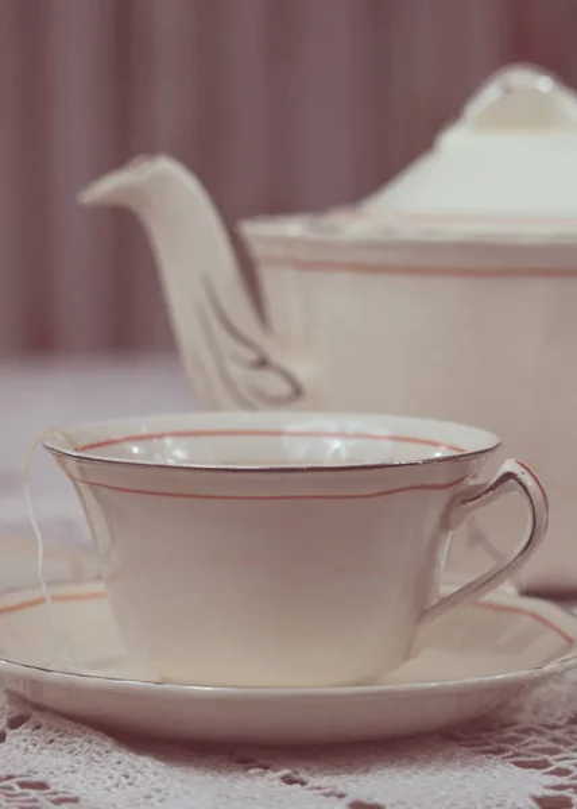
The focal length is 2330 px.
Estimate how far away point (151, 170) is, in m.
0.700
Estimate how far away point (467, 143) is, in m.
0.702
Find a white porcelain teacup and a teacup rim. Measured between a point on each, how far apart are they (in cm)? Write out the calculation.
White porcelain teacup: pixel (283, 538), depth: about 47.4 cm
Teacup rim: pixel (268, 468), depth: about 46.1 cm
Difference in the image plane: about 1.5 cm
Depth difference = 47.4 - 46.1 = 1.3 cm
Straight-line distance = sqrt(difference in the image plane^2 + depth difference^2) = sqrt(1.5^2 + 1.3^2) = 2.0 cm
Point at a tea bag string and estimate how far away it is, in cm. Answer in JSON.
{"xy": [41, 545], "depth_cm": 51.3}
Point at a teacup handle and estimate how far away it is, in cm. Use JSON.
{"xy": [480, 499], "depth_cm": 49.2}
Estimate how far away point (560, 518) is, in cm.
64.5
